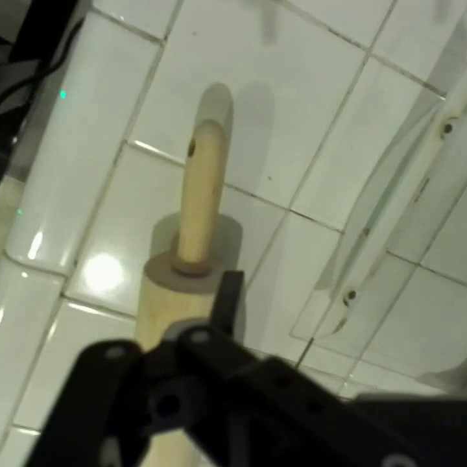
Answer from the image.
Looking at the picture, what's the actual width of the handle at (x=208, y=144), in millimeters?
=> 21 millimeters
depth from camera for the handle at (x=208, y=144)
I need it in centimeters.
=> 25.3 centimeters
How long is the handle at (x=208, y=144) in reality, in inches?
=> 3.6 inches
